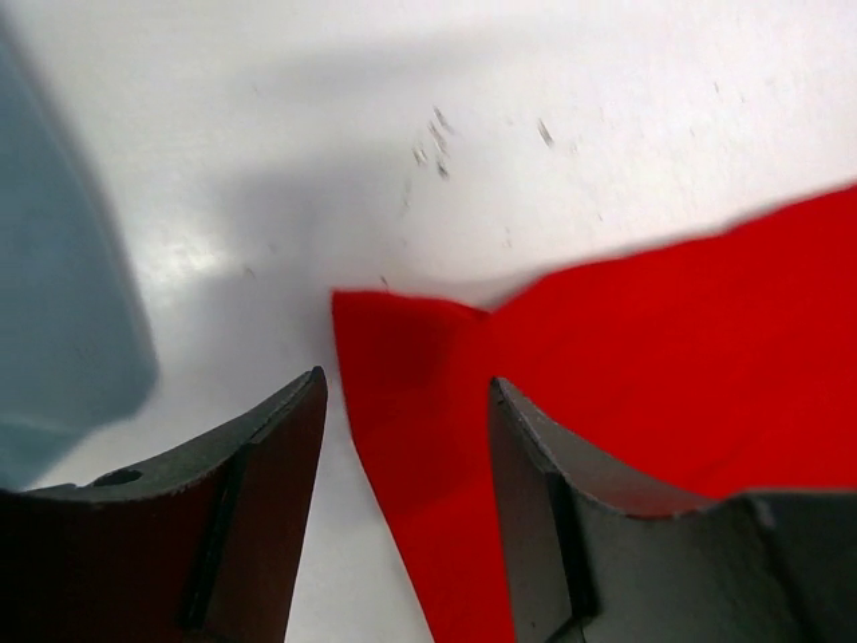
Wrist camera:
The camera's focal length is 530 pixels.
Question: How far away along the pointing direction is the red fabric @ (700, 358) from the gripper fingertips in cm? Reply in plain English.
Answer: Looking down the gripper's axis, the fingertips are behind the red fabric @ (700, 358) by 6.8 centimeters.

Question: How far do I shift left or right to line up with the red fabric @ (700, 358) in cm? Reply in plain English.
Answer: The lateral move that lines the hand up with the red fabric @ (700, 358) is 13.7 centimeters to the right.

